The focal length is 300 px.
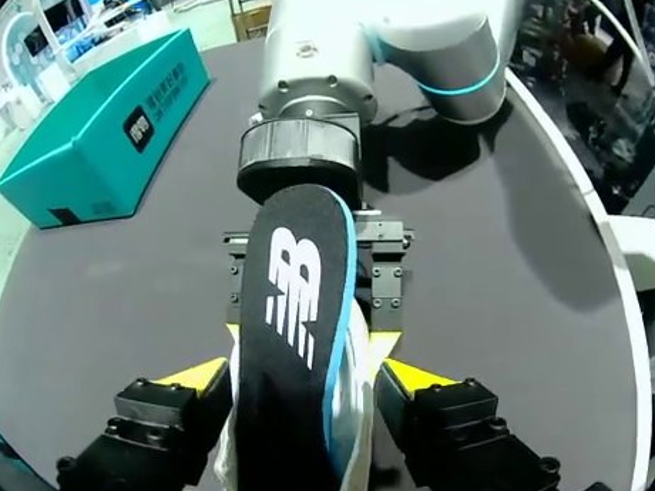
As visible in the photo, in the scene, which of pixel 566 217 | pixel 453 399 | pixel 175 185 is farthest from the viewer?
pixel 175 185

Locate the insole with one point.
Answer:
(295, 340)

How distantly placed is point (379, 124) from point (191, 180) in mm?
266

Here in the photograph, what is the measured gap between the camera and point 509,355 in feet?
0.701

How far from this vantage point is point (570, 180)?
310 millimetres

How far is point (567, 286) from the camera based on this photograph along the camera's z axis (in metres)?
0.236

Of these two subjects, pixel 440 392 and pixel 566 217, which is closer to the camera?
pixel 440 392

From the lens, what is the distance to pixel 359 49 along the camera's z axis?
0.202 metres

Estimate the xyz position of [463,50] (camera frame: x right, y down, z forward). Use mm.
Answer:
(109, -156, 186)

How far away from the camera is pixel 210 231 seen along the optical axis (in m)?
0.319

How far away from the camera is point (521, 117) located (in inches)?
15.19

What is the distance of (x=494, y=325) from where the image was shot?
230 mm

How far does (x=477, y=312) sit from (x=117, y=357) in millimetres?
360

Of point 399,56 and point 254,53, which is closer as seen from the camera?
point 399,56

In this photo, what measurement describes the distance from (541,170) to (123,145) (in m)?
0.560

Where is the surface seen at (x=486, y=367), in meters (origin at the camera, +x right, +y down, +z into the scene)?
(0.133, 0.101, 0.211)

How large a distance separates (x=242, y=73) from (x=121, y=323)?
20.61 inches

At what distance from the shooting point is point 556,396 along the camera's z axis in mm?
184
